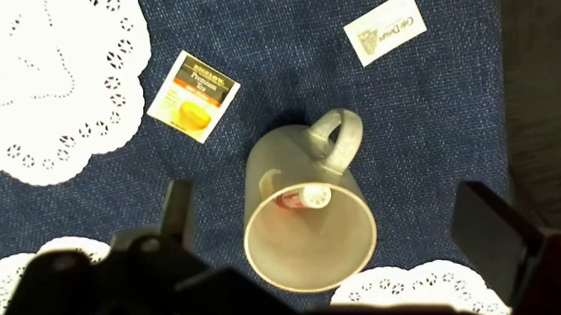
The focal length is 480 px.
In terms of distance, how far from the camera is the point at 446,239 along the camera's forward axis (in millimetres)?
498

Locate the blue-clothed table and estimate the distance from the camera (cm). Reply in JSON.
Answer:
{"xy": [431, 117], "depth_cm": 43.8}

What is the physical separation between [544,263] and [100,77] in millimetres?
357

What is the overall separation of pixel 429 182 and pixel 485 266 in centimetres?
32.9

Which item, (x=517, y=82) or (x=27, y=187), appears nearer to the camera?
(x=27, y=187)

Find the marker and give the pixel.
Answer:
[292, 199]

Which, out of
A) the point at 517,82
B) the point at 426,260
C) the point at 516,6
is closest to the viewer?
the point at 426,260

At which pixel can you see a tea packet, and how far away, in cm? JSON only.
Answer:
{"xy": [193, 98], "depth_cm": 40.4}

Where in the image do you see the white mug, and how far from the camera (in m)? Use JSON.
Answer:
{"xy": [277, 159], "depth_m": 0.362}

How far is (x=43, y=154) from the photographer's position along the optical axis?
0.42m

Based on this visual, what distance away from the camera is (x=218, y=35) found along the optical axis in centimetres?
38.4

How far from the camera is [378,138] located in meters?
0.44

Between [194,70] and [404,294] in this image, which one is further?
[404,294]

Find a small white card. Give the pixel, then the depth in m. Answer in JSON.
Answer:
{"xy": [385, 27], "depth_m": 0.396}

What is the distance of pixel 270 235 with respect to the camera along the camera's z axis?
38.6cm

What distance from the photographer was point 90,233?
0.45m

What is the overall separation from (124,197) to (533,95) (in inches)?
43.10

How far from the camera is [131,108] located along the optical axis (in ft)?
1.31

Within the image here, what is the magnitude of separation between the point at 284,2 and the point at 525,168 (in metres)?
1.12

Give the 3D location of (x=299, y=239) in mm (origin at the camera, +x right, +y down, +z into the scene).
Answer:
(14, 67, 401)

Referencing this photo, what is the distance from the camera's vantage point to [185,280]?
9.7 centimetres

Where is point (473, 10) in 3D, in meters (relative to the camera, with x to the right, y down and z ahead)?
(0.153, -0.118, 0.401)
